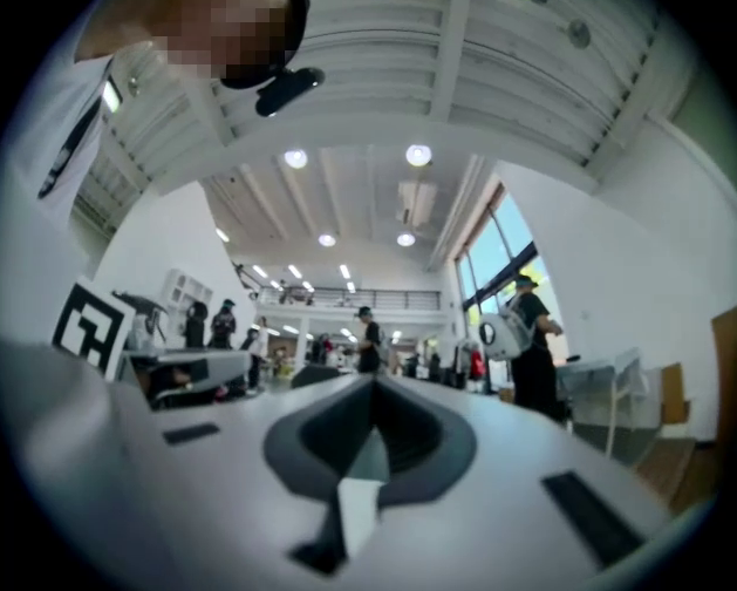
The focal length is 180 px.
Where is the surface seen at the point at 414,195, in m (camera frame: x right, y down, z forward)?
(1.231, -2.730, 4.309)

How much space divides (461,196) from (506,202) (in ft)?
3.79

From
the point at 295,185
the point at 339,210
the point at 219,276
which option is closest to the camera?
the point at 219,276

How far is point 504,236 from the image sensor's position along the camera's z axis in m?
3.09

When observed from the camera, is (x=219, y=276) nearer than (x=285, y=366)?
Yes

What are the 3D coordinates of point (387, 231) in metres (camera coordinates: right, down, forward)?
(0.745, -2.565, 6.792)

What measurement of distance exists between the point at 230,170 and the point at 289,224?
314.2 centimetres

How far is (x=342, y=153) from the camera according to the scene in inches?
162.92

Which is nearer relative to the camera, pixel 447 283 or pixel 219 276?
pixel 219 276

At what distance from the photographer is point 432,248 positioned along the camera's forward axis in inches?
273.76

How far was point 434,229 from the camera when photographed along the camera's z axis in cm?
572.8

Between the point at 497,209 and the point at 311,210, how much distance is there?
20.348 feet

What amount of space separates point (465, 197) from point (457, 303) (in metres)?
3.14

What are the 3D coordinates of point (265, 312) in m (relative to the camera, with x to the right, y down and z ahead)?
(-4.143, 0.703, 6.576)

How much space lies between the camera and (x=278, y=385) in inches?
171.05

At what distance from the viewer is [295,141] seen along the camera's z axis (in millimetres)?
1082

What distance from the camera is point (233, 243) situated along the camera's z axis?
7.46 m

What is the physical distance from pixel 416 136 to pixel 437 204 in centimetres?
455.2

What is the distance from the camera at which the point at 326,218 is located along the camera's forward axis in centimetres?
670.1

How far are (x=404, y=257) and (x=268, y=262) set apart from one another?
19.554 ft

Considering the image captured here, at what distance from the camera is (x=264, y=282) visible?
775.4cm

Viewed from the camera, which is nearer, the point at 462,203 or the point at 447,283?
the point at 462,203

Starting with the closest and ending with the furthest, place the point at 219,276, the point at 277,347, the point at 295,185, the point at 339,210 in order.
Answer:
1. the point at 219,276
2. the point at 295,185
3. the point at 339,210
4. the point at 277,347
